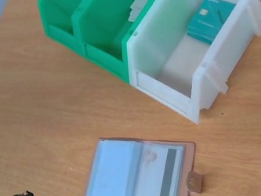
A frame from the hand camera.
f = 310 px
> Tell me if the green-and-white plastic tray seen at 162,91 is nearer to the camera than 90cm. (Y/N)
Y
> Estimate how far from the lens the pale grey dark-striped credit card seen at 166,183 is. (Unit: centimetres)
That's 37cm.
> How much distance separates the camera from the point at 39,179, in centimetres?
I'd say 50cm.
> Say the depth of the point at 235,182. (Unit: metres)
The point at 235,182 sits about 0.33m away.
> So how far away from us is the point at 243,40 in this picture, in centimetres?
36cm, roughly.
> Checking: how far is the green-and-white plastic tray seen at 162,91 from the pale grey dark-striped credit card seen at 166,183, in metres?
Around 0.11m.
